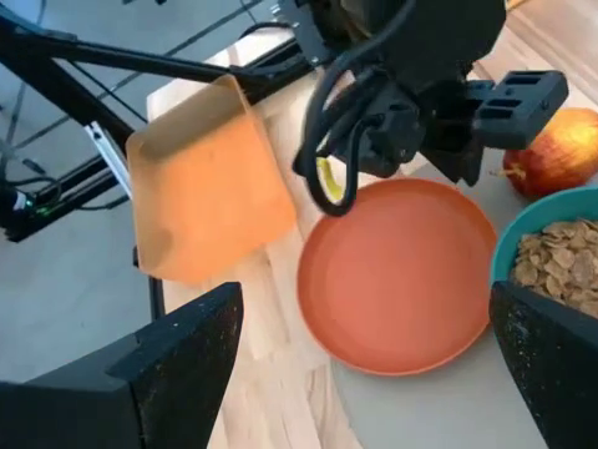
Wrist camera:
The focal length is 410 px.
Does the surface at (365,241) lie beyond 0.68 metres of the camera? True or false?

false

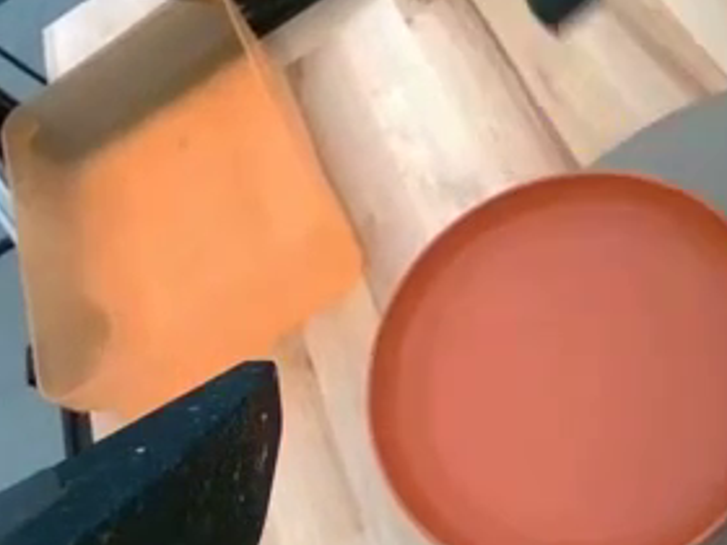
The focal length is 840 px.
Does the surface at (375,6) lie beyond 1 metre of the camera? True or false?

false

